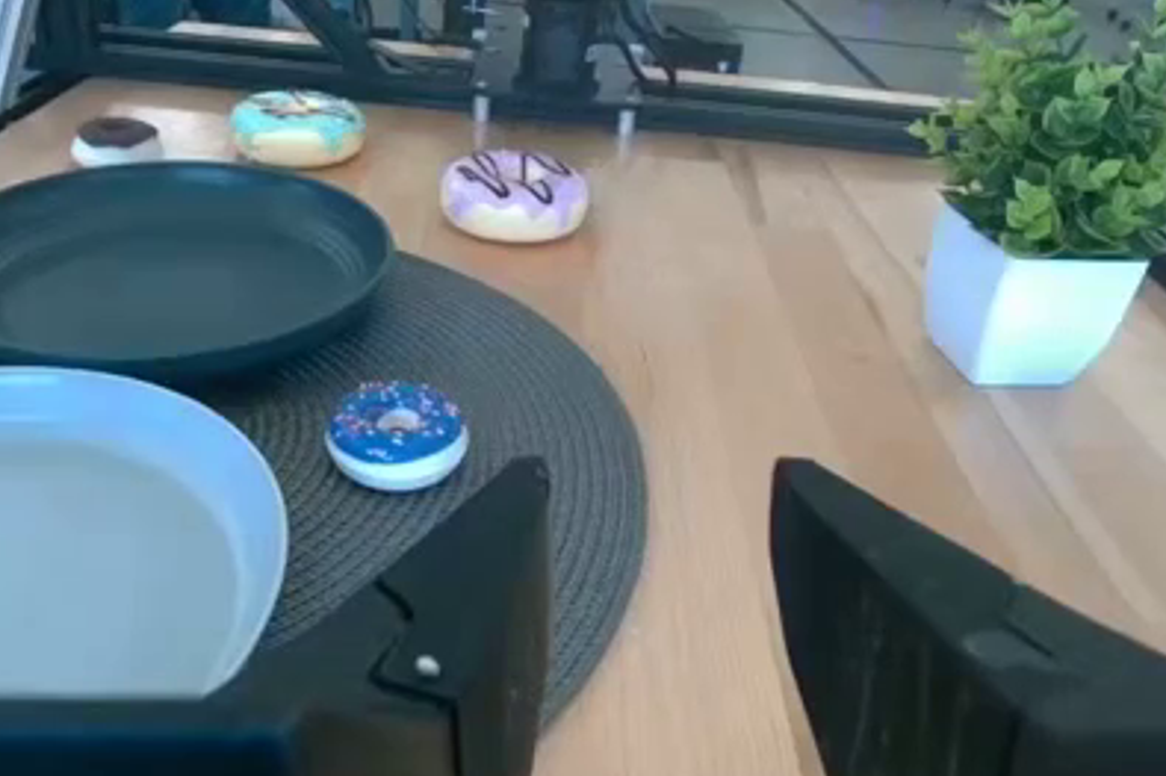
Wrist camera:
Prompt: Turn the image upside down: which of the tiny blue-iced donut at (394, 435) or the small sprinkled donut at (512, 190) would now appear higher?
Response: the tiny blue-iced donut

Prompt: Suppose the small sprinkled donut at (512, 190) and the tiny blue-iced donut at (394, 435) were aligned directly in front of the lens, one behind the other. Which would hide the other, the small sprinkled donut at (512, 190) or the tiny blue-iced donut at (394, 435)?
Response: the tiny blue-iced donut

Prompt: If you stood in front of the camera looking at it, would the tiny blue-iced donut at (394, 435) be on your right?
Response: yes

Prompt: Suppose a depth sensor read the tiny blue-iced donut at (394, 435) as exactly as far away as the small sprinkled donut at (512, 190), and the reading for the small sprinkled donut at (512, 190) was accurate. Was the reading for the tiny blue-iced donut at (394, 435) too high or too low?
Response: too high

Prompt: If the items were listed from top to bottom as they appear in the image, would the tiny blue-iced donut at (394, 435) come before the small sprinkled donut at (512, 190)?
Response: no

